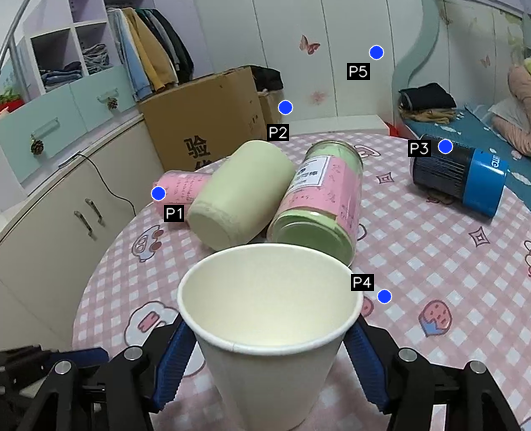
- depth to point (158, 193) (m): 0.29
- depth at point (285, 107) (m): 1.62
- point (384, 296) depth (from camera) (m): 0.18
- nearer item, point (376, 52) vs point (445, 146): point (445, 146)
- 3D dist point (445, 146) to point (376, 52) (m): 1.50
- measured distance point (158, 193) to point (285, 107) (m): 1.52
